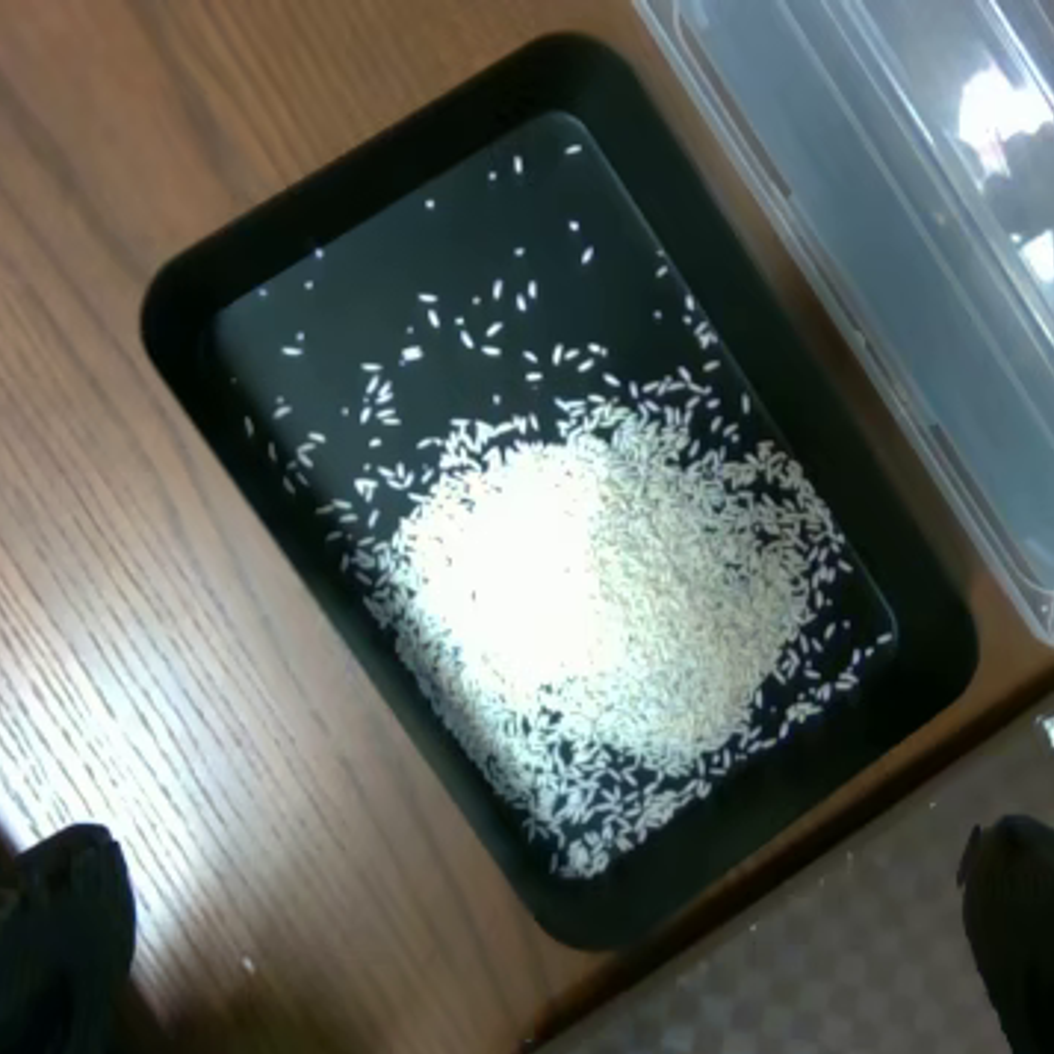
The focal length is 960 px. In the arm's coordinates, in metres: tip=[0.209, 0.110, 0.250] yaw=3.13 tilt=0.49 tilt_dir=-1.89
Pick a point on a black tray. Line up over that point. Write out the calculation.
Black tray: pixel (556, 98)
Going straight down, the gripper lands at: (423, 633)
Offset right in the image ≈ 0.045 m
Offset up in the image ≈ 0.196 m
Image right, in the arm's axes = (cos(yaw), sin(yaw)) = (cos(3.13), sin(3.13)) = (-1.000, 0.012)
Image up, in the arm's axes = (-sin(yaw), cos(yaw)) = (-0.012, -1.000)
Move = offset right × image right + offset up × image up = 0.045 × (-1.000, 0.012) + 0.196 × (-0.012, -1.000) = (-0.047, -0.195) m
New position = tip + move = (0.209, 0.110) + (-0.047, -0.195) = (0.162, -0.085) m
Distance to move = √((-0.047)² + (-0.195)²) = 0.201 m
Lined up already (within 0.02 m)? 0.201 ≥ 0.02, so no
